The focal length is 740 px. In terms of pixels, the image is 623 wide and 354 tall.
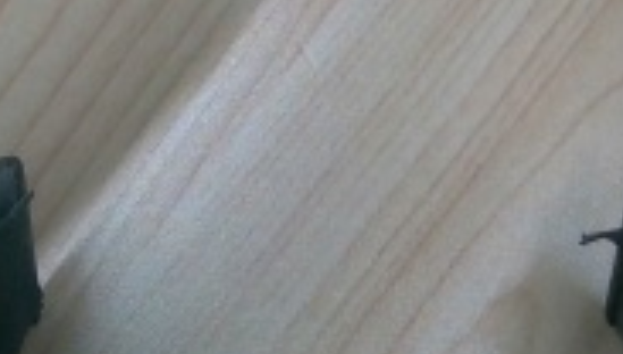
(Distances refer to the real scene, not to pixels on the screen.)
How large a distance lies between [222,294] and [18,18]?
6.0 cm

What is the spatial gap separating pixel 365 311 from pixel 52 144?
0.174ft

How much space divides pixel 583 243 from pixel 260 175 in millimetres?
48

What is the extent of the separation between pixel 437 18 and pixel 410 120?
21 millimetres

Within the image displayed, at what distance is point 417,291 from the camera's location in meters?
0.103

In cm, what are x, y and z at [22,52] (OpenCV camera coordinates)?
(-4.7, -2.0, 11.8)

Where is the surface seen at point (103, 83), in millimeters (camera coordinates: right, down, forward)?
(-33, -15, 116)

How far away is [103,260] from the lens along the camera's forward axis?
102 mm

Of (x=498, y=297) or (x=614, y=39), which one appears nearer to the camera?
(x=498, y=297)

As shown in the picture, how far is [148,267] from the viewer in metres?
0.102

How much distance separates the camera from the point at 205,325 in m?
0.099

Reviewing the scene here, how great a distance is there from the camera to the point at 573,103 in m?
0.119

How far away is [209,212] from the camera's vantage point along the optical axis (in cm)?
10.7

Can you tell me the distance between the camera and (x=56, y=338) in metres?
0.097

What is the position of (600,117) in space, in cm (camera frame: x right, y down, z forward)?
(4.5, -0.9, 11.8)

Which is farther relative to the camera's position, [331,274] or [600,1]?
[600,1]

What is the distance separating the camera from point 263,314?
0.329ft

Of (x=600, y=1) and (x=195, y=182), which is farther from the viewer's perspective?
(x=600, y=1)

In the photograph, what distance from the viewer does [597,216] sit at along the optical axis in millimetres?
110
